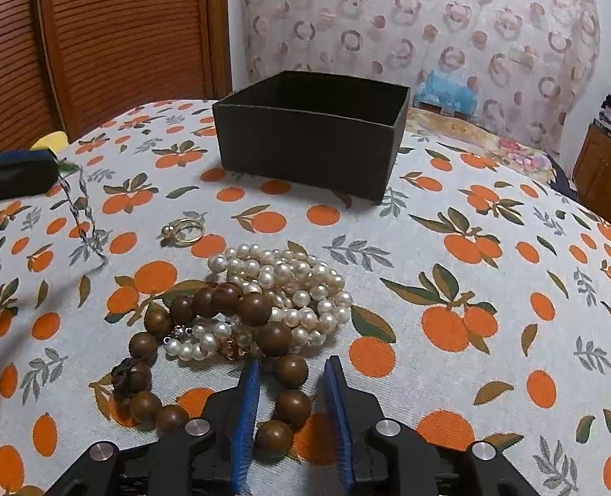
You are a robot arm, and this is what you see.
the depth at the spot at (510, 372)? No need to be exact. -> ~0.12 metres
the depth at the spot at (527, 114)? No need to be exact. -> ~1.49 metres
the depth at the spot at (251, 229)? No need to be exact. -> ~0.19 metres
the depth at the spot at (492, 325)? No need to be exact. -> ~0.14 metres
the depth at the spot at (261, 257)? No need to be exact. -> ~0.16 metres
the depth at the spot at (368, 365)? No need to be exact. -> ~0.13 metres
